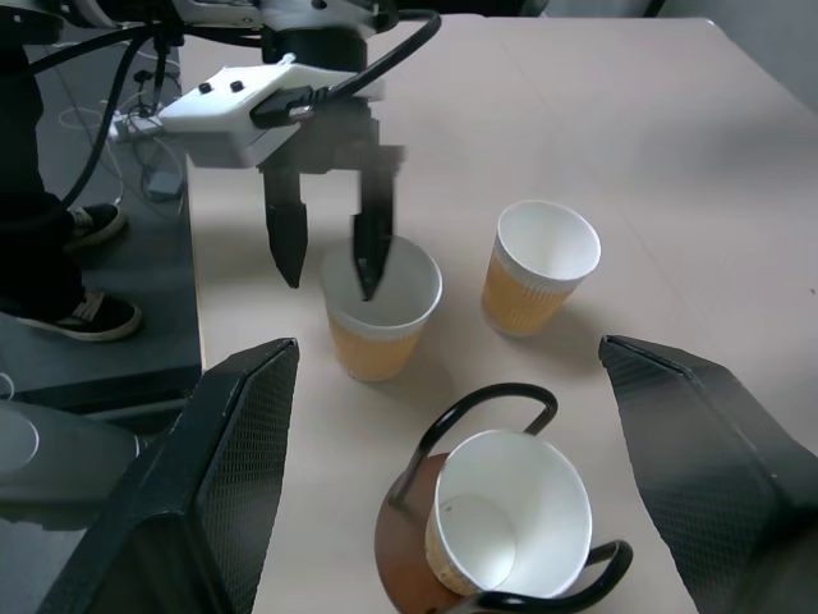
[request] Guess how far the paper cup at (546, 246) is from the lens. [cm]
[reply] 37.8
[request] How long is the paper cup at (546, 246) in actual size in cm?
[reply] 9.8
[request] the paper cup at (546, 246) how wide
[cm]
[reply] 6.0
